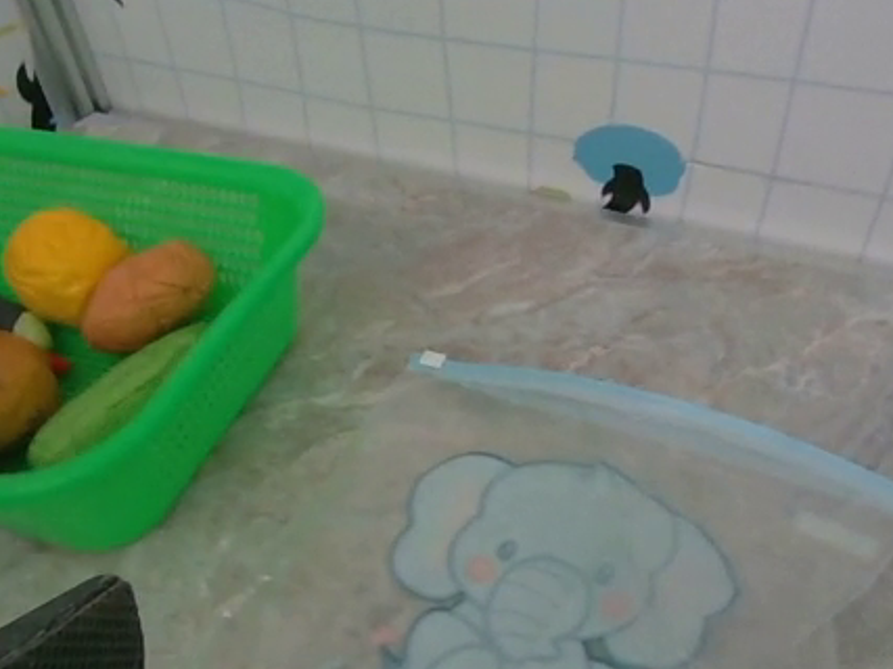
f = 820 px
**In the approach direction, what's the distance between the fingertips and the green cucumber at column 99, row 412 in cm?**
30 cm

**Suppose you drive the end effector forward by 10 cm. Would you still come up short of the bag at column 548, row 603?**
yes

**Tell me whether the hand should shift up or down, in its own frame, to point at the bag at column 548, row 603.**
down

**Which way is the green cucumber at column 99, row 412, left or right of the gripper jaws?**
left

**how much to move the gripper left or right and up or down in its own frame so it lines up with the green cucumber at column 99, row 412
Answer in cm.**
23 cm left; 16 cm down

